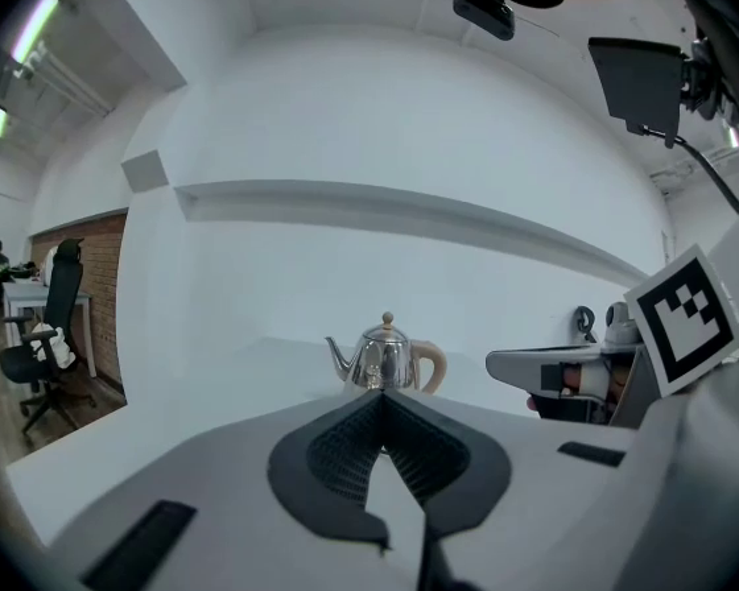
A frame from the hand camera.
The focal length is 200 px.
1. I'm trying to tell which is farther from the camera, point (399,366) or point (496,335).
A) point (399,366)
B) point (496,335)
B
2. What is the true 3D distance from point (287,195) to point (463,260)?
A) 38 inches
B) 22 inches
A
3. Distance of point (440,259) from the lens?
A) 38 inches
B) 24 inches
A
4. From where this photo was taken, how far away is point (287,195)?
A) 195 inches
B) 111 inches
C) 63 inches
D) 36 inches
D
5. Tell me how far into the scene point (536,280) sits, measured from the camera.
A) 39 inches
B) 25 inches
A
